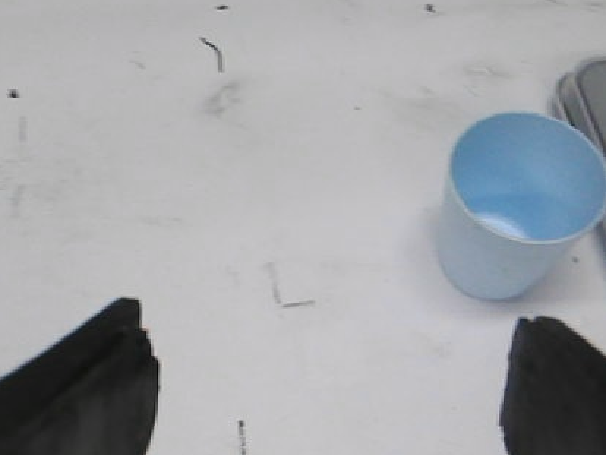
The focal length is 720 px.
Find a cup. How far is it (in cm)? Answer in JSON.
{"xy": [529, 183], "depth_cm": 39.1}
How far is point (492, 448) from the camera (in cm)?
34.6
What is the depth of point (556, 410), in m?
0.10
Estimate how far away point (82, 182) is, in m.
0.42
